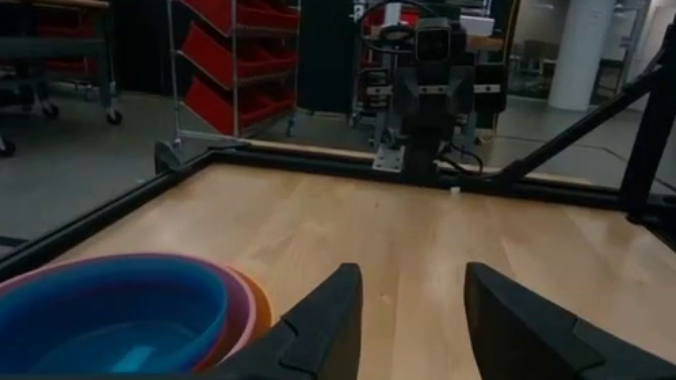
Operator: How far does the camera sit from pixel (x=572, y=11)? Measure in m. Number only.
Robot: 5.16
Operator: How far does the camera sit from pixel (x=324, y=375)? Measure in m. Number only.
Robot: 0.06
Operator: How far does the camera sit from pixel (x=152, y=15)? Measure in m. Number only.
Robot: 4.71
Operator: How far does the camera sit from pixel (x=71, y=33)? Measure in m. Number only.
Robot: 4.01
